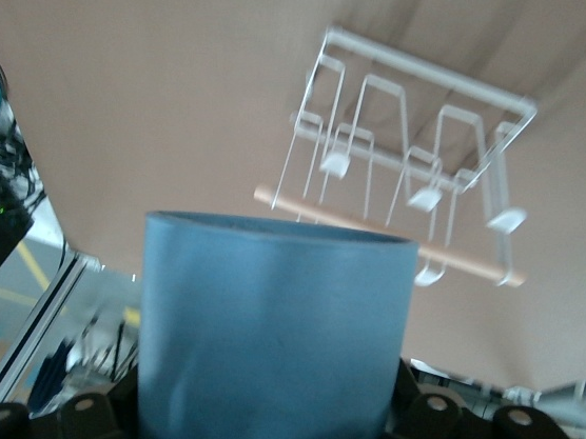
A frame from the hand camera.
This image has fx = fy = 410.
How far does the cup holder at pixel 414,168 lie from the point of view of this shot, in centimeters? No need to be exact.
51

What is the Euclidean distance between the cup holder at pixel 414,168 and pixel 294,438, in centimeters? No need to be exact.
46

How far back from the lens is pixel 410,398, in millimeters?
116

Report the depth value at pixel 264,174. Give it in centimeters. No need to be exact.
59

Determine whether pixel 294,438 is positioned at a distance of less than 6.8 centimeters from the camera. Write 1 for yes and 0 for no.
0

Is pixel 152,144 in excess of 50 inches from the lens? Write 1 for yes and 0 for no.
0

